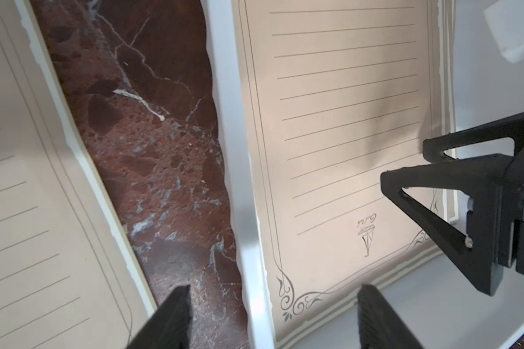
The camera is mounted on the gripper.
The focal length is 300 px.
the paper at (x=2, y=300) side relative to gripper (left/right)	Left
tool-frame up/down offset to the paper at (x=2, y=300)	Down by 3.7 cm
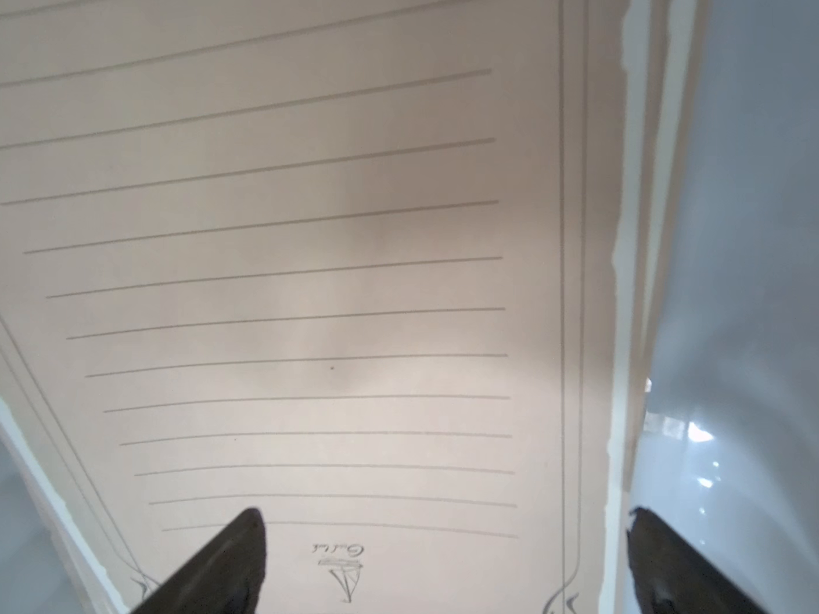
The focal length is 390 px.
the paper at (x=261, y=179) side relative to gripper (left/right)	Left
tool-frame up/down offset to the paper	Up by 7.0 cm
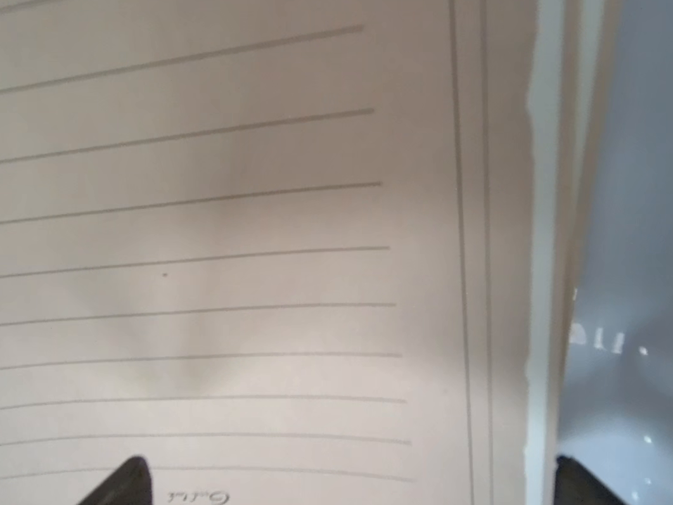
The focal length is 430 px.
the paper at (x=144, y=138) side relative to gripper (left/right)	Left
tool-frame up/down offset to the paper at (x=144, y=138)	Up by 6.7 cm
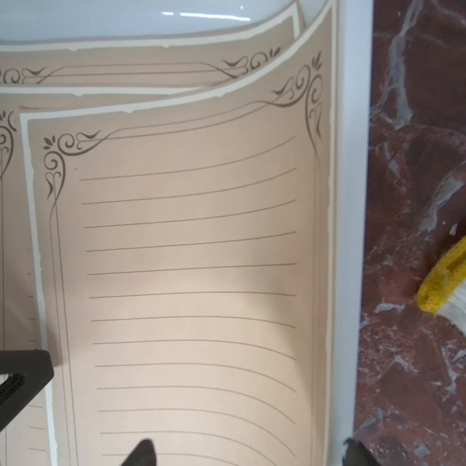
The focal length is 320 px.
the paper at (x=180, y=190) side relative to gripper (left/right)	Left
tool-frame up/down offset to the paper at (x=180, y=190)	Up by 4.8 cm
